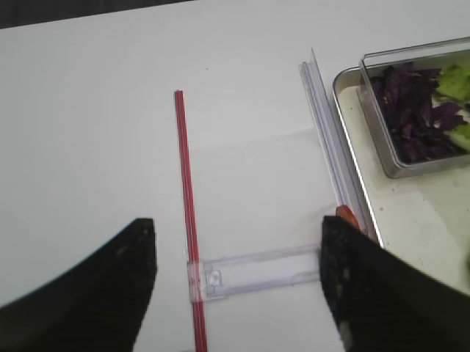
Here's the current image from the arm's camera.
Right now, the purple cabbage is 36 cm from the gripper tips.
